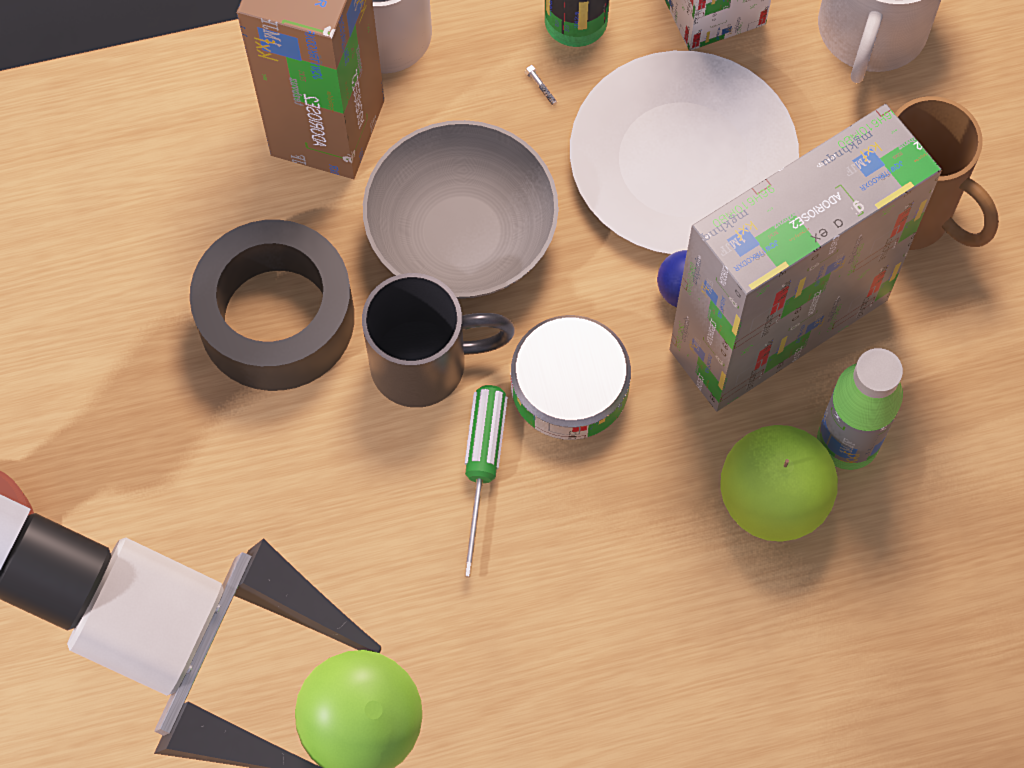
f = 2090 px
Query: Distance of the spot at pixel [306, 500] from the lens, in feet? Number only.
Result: 4.8
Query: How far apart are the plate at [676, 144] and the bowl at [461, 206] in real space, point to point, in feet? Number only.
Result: 0.6
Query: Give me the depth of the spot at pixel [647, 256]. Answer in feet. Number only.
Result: 5.0
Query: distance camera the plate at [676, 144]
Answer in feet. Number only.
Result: 5.1
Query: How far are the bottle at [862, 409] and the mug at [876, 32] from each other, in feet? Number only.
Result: 1.0
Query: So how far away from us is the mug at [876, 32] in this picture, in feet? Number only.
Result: 5.0
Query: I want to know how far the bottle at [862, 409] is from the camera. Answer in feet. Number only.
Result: 4.5
